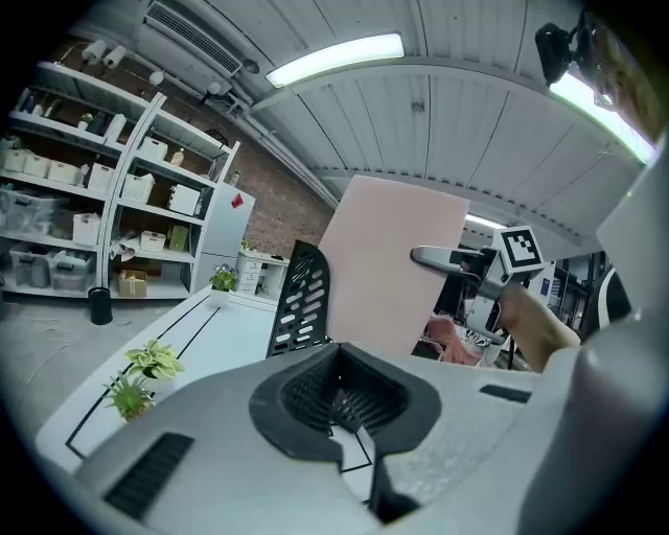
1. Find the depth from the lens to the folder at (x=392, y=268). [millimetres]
about 263 millimetres
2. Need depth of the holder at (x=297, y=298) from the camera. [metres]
about 0.309 metres
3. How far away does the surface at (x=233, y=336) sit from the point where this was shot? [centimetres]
about 38.5 centimetres
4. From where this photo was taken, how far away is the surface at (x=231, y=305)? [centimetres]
about 55.0 centimetres
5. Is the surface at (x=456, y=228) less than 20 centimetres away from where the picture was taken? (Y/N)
N
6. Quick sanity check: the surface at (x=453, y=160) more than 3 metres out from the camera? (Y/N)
N
